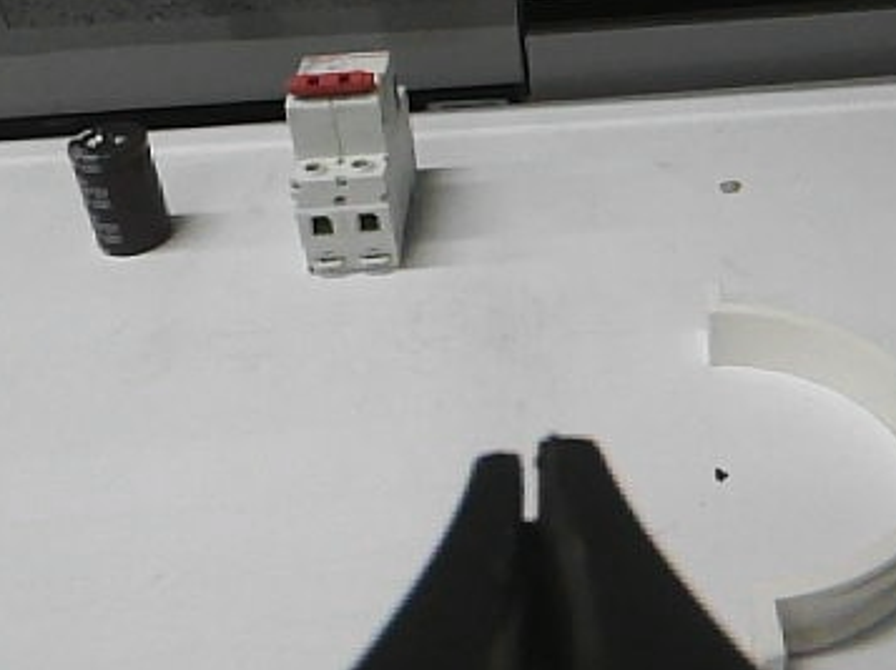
Were the wrist camera rolled upside down about its lens axis, would the black cylinder at pixel <111, 156> show up to the right or left of the white breaker?
Right

If you flipped this picture across its horizontal axis, on which side of the white breaker would the black cylinder at pixel <111, 156> be: right or left?
Left

